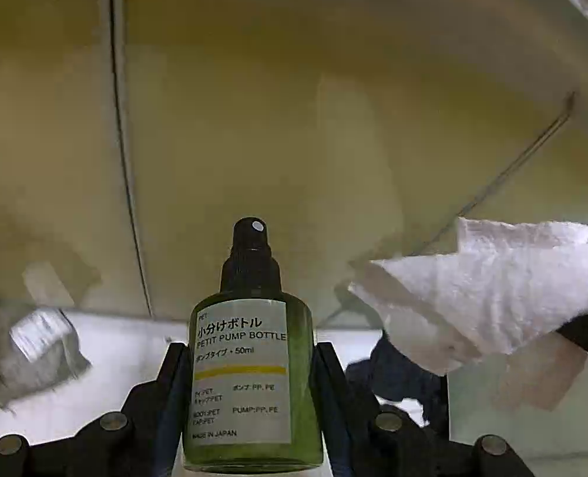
The distance from the camera to pixel [221, 418] comes out to 8 cm.
As for pixel [273, 347] and pixel [88, 327], the farther away is pixel [88, 327].
Pixel [262, 132] is at a depth of 22 cm.
By my estimate, pixel [275, 95] is 19 cm from the camera.
The straight-line distance between pixel [275, 95] and pixel [262, 132] is 3 cm.
The camera is separated from pixel [12, 382] by 43 cm.
The real-world distance between pixel [221, 418] and pixel [12, 382] is approximately 60 cm.
From the lens, pixel [68, 362] is about 49 cm away.
